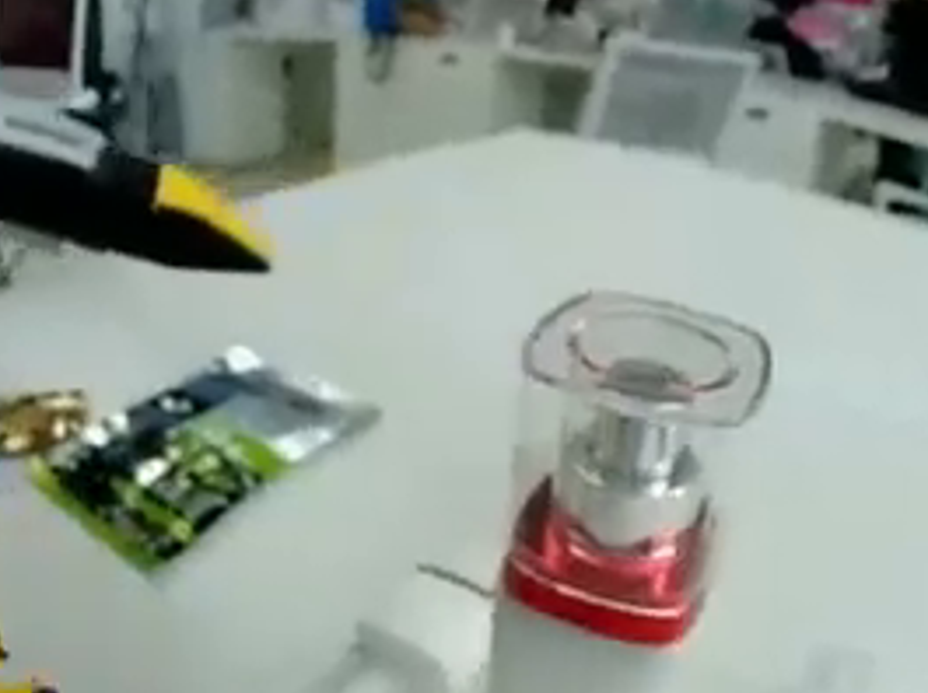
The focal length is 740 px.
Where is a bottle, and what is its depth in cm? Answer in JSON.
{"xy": [642, 383], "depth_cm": 11.2}
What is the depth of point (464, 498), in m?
0.34
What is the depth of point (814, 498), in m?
0.35
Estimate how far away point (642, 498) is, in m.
0.12
